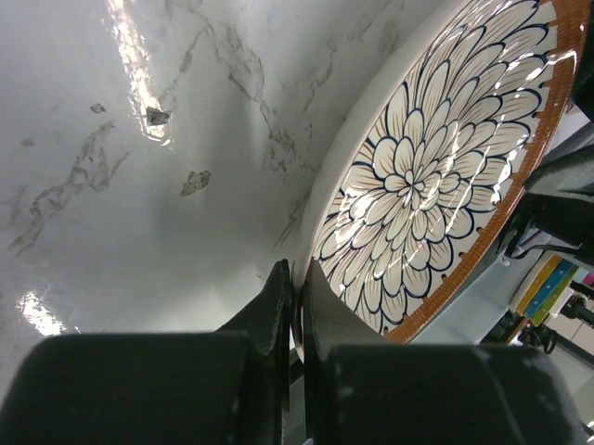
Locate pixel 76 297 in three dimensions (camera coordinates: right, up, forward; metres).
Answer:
(-0.067, -0.022, 0.107)

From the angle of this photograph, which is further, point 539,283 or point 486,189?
point 539,283

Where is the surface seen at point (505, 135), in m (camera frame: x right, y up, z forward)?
(0.122, 0.053, 0.217)

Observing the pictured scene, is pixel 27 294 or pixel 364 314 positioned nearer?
pixel 27 294

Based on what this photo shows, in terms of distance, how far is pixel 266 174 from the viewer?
13.4cm

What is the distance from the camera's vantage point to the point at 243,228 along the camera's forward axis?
0.461 ft

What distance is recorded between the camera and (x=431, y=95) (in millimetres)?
160

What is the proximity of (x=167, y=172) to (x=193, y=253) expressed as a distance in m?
0.035

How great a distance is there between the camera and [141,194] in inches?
4.11

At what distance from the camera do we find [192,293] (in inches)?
5.52

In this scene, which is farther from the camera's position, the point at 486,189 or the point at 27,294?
the point at 486,189

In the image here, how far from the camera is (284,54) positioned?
11.2 centimetres

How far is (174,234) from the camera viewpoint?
0.120 m

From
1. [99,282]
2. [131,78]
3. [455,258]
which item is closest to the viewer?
[131,78]

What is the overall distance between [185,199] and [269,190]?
0.035 metres

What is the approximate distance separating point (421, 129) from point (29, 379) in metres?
0.170

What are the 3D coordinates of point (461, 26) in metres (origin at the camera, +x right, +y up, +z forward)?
(0.065, 0.080, 0.146)

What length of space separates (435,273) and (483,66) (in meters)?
0.132

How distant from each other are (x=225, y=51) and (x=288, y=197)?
63 mm

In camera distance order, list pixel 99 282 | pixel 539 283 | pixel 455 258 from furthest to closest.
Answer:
pixel 539 283 > pixel 455 258 > pixel 99 282

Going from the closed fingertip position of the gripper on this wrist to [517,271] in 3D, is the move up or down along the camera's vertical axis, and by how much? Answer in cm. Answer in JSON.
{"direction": "down", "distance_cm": 7.3}

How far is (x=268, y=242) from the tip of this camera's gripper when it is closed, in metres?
0.018

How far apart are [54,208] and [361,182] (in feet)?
0.374

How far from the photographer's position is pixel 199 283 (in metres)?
0.140

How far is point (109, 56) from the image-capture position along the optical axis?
0.082 metres

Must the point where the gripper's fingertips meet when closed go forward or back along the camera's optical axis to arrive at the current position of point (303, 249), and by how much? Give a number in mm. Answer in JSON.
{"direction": "back", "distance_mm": 30}

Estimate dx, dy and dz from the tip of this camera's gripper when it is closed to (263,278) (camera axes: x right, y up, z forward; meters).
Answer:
(-0.016, -0.006, 0.017)
